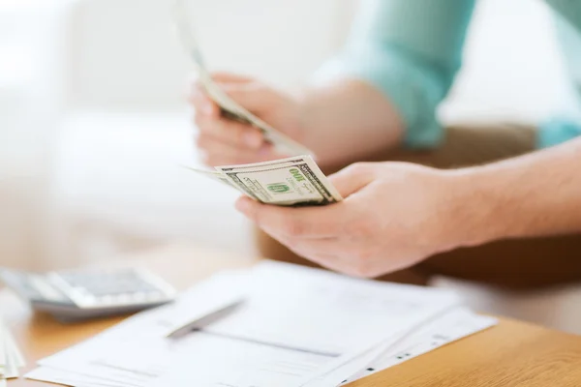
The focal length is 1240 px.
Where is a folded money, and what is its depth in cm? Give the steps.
Pixel: (278, 181)
Edges: (189, 167), (336, 189)
Size in the image = √((336 − 189)² + (189 − 167)²) = 149 px
Real size ≈ 9.5 cm
Distance from the camera = focal length × real size / size in the image = 1240 × 9.5 / 149 = 79.1 cm
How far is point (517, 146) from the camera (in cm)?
117.3
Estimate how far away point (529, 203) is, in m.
0.881
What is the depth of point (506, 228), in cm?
88.3
